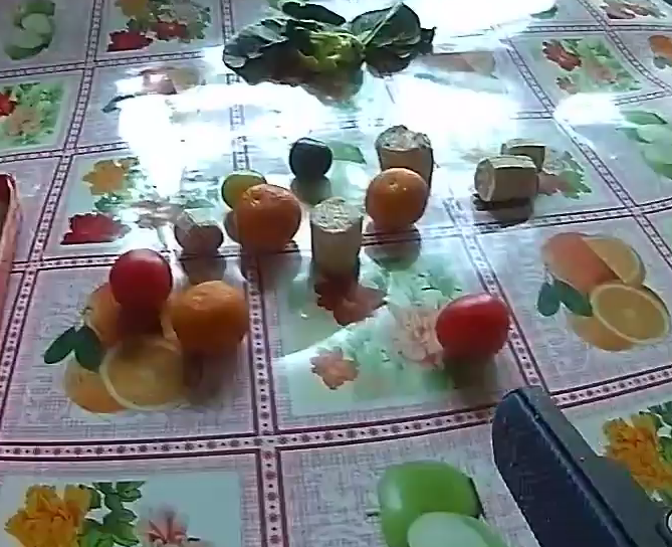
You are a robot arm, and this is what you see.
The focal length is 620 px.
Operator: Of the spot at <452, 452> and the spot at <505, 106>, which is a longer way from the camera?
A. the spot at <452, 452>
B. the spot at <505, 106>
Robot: B
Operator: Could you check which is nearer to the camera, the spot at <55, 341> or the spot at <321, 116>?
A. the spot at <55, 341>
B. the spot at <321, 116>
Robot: A
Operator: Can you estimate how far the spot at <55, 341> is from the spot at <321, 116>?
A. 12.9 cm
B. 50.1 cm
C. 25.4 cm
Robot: C
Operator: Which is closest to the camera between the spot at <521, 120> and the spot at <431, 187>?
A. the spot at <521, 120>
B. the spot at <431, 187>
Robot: B
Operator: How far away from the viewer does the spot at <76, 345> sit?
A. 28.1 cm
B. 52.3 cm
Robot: A
